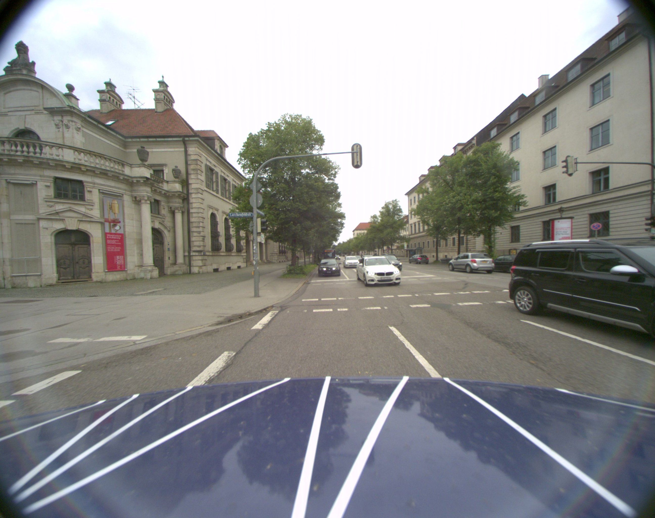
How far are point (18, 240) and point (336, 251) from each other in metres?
41.0

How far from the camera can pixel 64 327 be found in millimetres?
6174

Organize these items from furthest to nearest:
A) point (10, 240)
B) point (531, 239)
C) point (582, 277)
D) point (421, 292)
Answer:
point (531, 239), point (10, 240), point (421, 292), point (582, 277)

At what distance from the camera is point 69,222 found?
531 inches

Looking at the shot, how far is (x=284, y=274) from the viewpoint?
68.0ft

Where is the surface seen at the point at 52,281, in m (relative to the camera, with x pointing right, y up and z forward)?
(-15.84, -1.16, 13.19)

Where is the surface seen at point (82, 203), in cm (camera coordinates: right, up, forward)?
(-1504, 356, 1403)

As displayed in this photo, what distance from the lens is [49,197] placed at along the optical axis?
13.0 m

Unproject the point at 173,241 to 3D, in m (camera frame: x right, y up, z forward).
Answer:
(-13.85, 1.78, 20.52)

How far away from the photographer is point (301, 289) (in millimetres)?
12689

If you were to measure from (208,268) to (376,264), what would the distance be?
659 inches

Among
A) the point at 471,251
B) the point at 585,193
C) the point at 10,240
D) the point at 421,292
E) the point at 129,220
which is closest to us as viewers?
the point at 421,292

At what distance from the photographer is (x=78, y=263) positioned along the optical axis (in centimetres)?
1404

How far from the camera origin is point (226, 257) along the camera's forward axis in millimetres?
25961

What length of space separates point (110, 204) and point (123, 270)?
4.34m

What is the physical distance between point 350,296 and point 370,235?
209ft

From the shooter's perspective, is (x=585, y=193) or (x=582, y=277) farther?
(x=585, y=193)

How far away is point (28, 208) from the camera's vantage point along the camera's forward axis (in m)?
12.9

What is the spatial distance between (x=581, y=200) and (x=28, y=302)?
135 ft

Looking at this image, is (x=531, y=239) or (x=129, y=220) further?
(x=531, y=239)

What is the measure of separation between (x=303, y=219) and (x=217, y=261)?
36.5ft

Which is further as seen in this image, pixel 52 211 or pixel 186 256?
pixel 186 256

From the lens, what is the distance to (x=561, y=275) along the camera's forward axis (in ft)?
14.2
